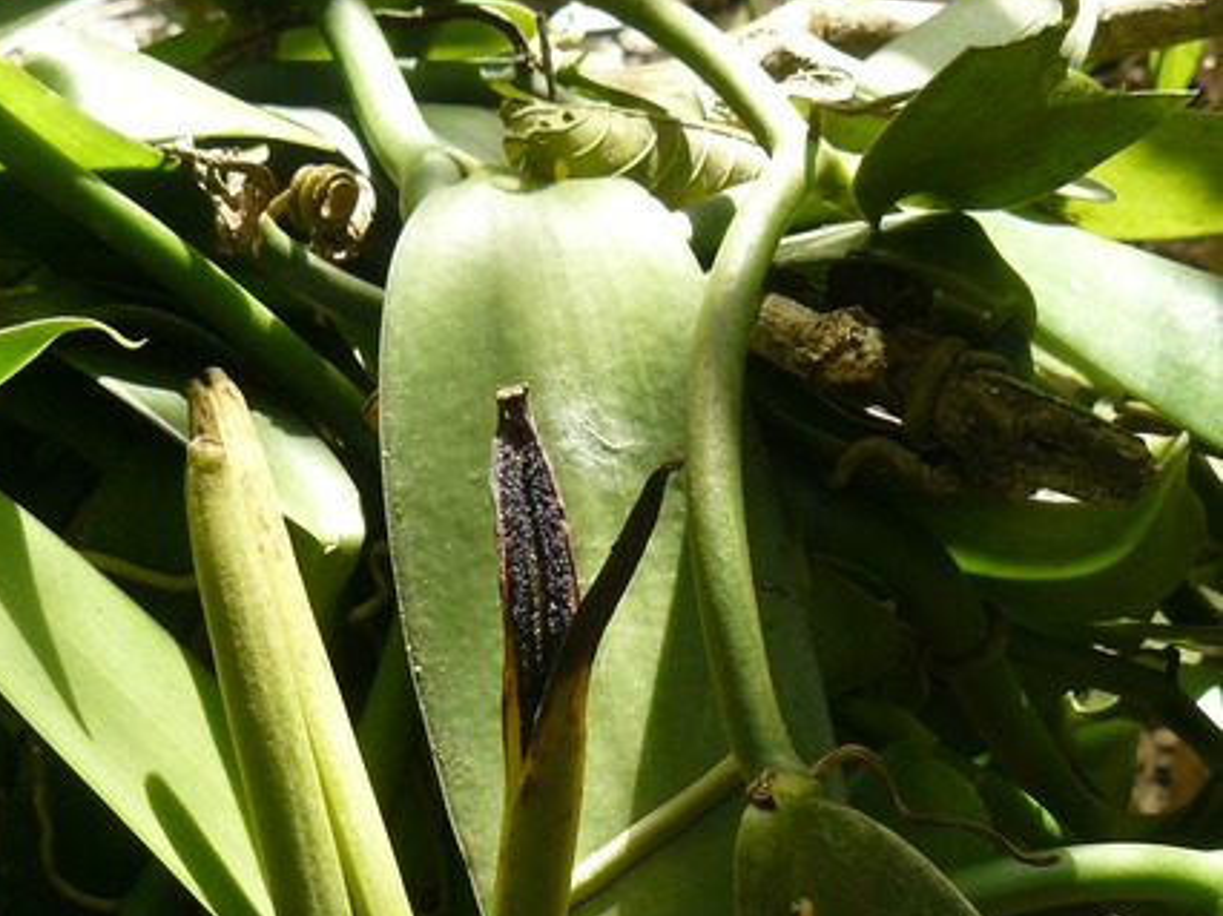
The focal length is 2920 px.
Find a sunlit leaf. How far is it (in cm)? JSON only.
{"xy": [50, 641], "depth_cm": 43.7}
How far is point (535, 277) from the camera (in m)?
0.485
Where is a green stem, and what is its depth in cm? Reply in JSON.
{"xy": [727, 466], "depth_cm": 44.5}
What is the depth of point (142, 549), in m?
0.512
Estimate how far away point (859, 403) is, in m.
0.507
